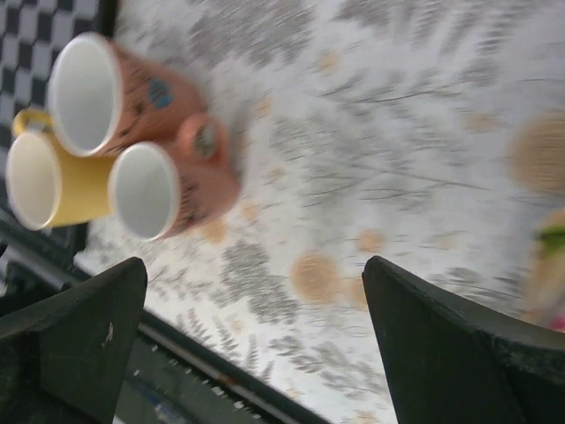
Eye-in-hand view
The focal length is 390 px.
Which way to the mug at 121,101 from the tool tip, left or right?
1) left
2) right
1
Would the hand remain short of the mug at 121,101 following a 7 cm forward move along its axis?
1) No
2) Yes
2
